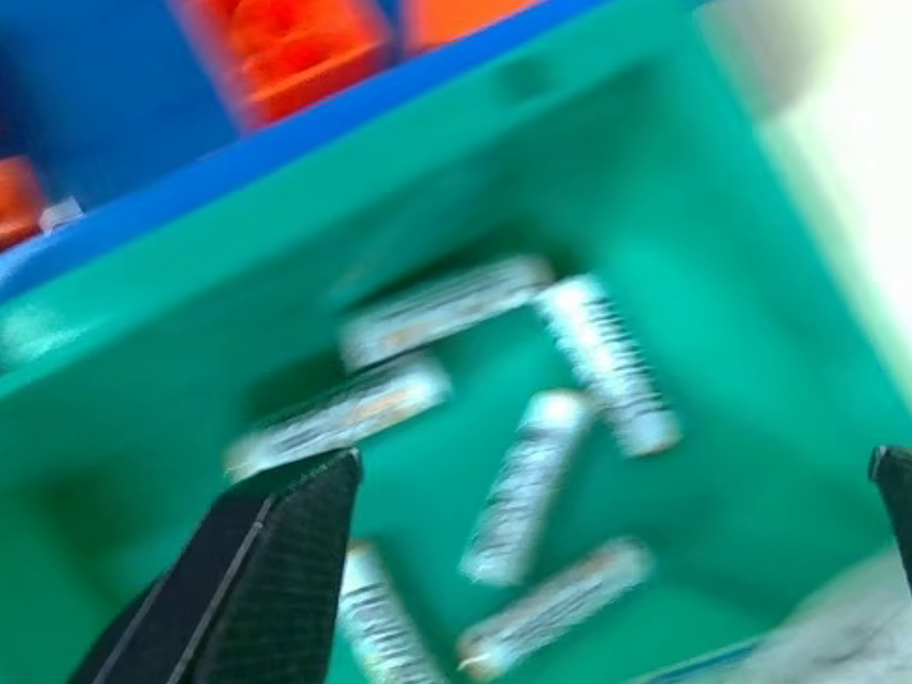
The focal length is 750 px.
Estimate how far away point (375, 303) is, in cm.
17.5
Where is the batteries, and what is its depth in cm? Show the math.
Location: (521, 487)
Edge pixels: (485, 584), (571, 390)
Apparent size = √((571 − 485)² + (584 − 390)²) = 212 px
Actual size ≈ 5.4 cm
Distance = focal length × actual size / apparent size = 750 × 5.4 / 212 = 19.1 cm
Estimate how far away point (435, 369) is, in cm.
18.9
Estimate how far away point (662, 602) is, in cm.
19.4
